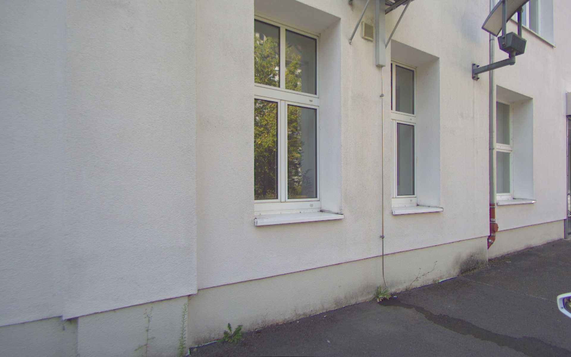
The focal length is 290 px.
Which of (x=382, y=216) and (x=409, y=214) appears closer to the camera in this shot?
(x=382, y=216)

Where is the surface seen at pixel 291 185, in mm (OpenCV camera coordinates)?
(51, 62, 3833)

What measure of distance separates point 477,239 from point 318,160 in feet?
11.3

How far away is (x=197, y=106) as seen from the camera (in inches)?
101

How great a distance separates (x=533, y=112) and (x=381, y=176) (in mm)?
5663

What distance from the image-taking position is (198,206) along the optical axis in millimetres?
2571

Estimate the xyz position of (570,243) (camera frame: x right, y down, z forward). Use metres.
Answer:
(7.13, 1.51, 7.38)

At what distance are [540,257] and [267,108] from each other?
6.61 meters

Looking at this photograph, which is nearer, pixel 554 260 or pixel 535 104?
pixel 554 260

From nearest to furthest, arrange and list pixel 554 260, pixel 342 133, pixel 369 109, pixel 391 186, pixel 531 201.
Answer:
pixel 342 133 < pixel 369 109 < pixel 391 186 < pixel 554 260 < pixel 531 201

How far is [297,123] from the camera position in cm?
426

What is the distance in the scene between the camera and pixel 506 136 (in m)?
7.13

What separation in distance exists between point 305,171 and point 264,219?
1.17 meters

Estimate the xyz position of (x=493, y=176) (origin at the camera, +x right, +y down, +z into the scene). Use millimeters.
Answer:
(4647, -91, 6623)

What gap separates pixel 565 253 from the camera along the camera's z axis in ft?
20.6

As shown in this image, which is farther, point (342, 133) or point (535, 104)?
point (535, 104)

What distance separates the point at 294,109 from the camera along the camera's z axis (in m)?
3.61

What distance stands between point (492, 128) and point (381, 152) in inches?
160

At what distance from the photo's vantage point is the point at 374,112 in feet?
12.5

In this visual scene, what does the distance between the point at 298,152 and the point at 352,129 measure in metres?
0.76

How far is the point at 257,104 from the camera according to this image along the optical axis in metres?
3.29

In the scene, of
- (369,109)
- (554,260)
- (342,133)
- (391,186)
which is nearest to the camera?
(342,133)

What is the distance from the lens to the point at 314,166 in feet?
12.3
